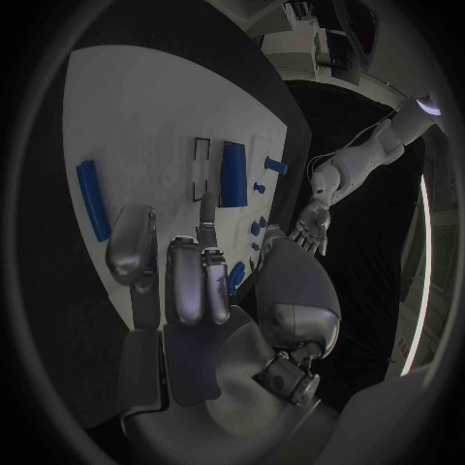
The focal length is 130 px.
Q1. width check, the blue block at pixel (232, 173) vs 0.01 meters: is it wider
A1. Yep

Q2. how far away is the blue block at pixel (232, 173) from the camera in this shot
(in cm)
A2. 14.4

